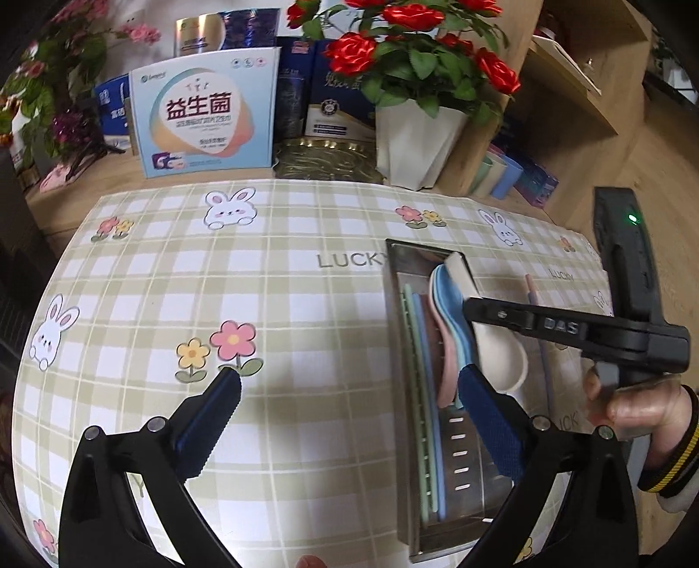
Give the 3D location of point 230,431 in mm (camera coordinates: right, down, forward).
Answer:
(-89, 107, 169)

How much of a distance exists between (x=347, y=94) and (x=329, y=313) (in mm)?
548

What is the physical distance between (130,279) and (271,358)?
0.19 m

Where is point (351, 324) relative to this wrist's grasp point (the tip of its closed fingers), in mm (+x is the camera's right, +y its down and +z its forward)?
(4, -3, 121)

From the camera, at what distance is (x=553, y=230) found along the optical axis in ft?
1.70

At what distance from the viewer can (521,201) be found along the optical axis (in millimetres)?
629

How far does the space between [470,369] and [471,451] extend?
15.0 centimetres

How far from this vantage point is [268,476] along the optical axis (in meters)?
0.15

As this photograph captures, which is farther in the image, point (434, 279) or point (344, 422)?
point (434, 279)

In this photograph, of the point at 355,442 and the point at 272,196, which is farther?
the point at 272,196

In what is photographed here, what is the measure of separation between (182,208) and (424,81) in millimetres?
387

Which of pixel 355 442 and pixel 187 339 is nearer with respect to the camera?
pixel 355 442

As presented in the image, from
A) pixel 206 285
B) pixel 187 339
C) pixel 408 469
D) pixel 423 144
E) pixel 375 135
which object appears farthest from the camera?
pixel 375 135

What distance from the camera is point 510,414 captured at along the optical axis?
0.07 m

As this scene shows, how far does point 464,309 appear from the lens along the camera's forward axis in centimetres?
20.6

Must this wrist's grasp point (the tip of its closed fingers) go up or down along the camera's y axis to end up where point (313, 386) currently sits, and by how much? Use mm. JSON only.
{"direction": "down", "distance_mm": 43}

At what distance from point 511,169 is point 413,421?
60.2 centimetres

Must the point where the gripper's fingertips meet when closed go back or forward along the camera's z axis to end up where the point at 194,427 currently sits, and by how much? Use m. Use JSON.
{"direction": "back", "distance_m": 0.063}

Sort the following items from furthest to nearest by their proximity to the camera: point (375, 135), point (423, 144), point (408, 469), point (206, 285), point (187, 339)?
1. point (375, 135)
2. point (423, 144)
3. point (206, 285)
4. point (187, 339)
5. point (408, 469)

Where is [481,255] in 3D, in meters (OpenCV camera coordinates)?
(0.200, -0.052, 0.365)

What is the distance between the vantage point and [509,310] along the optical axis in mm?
160

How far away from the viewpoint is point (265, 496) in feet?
0.47

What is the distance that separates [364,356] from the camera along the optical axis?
233 millimetres

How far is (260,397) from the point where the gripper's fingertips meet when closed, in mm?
105

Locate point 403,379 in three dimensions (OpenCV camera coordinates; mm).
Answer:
(43, 69, 197)

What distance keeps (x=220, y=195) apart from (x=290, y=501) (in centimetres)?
37.7

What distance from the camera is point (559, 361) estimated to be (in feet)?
0.88
